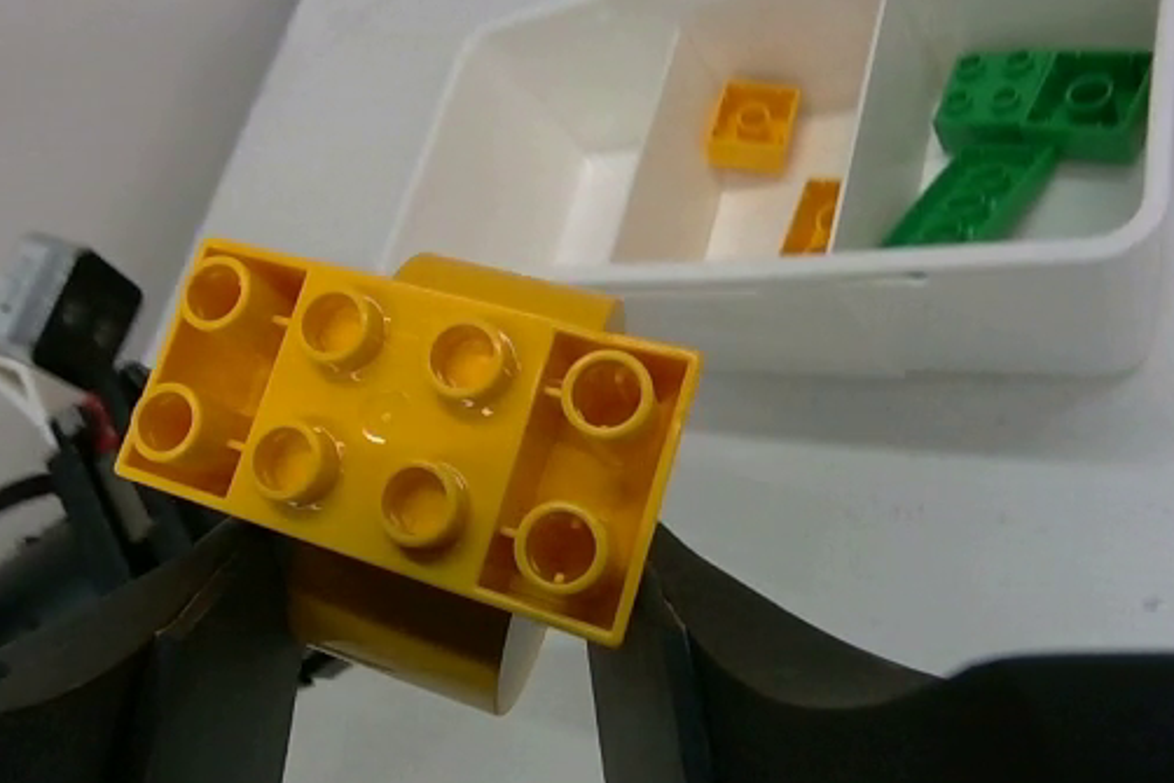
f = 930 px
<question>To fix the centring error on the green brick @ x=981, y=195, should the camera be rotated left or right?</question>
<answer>right</answer>
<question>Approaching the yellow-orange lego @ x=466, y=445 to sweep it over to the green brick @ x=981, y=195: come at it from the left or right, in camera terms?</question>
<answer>left</answer>
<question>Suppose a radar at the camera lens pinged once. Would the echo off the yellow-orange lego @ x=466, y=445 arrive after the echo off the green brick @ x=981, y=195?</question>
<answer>no</answer>
